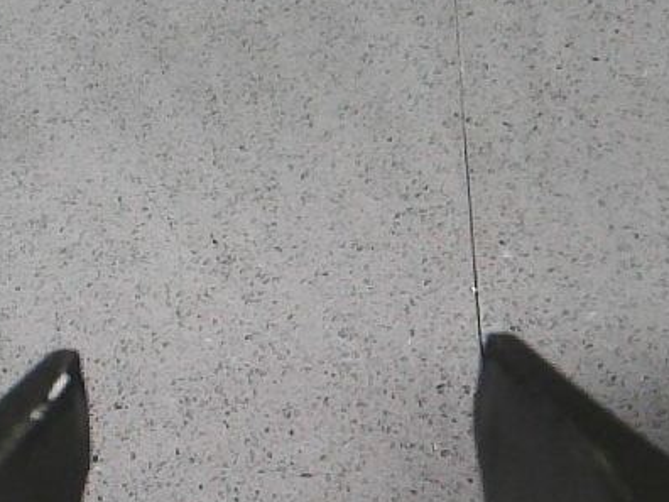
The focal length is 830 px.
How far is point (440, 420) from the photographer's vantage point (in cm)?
33.7

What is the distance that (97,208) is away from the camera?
1.366 feet

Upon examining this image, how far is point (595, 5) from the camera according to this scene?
0.394 m

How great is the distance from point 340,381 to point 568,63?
178 millimetres

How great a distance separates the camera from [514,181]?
0.369m

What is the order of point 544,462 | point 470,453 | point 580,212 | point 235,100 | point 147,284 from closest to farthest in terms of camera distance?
point 544,462
point 470,453
point 580,212
point 147,284
point 235,100

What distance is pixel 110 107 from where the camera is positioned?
17.37 inches

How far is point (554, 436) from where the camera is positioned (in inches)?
3.57

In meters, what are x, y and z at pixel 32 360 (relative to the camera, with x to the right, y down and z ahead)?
(-0.142, 0.052, 0.390)

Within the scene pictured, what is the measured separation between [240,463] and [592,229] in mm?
173

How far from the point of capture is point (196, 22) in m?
0.451

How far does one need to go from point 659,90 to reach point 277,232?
179 millimetres

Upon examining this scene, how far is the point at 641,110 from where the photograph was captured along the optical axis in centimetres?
36.8

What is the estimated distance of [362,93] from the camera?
40.6cm

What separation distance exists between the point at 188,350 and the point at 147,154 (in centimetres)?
11.1

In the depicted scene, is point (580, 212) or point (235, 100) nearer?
point (580, 212)

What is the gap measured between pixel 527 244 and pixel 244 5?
0.677 ft

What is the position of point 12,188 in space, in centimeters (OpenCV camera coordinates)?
(-17.2, -3.3, 43.5)

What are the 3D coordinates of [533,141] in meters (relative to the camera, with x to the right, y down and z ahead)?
(0.088, -0.049, 0.374)

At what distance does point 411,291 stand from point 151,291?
0.122 metres

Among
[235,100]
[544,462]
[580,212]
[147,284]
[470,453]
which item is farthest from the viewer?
[235,100]

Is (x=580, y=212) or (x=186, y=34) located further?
(x=186, y=34)

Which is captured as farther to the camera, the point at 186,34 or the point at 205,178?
the point at 186,34
